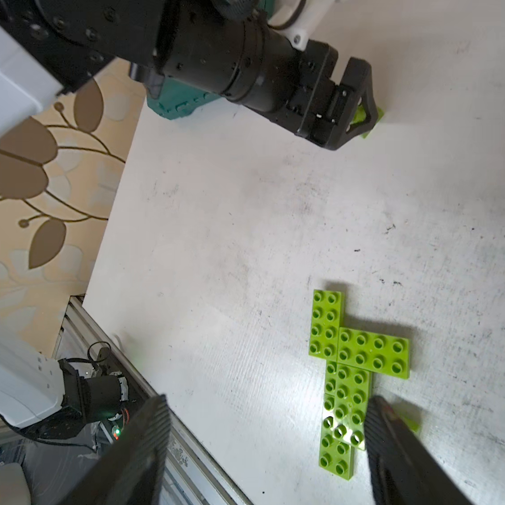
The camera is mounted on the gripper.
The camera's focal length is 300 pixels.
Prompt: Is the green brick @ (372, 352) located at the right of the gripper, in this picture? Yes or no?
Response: yes

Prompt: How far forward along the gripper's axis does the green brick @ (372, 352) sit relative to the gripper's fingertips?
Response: Close to 5.6 in.

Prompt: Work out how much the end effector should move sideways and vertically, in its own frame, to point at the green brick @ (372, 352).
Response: Move 3.7 in to the right and 4.5 in down.

